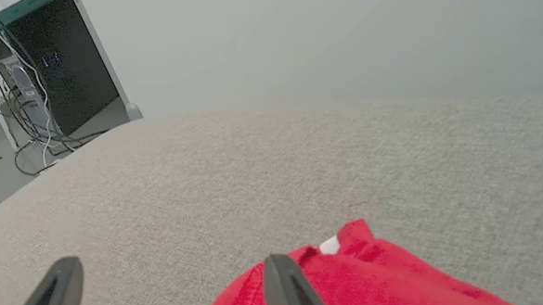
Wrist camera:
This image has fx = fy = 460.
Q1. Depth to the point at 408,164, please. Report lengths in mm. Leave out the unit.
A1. 289

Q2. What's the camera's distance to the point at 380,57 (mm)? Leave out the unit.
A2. 705

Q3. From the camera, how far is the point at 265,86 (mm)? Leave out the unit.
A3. 844

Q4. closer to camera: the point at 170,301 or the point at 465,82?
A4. point at 170,301

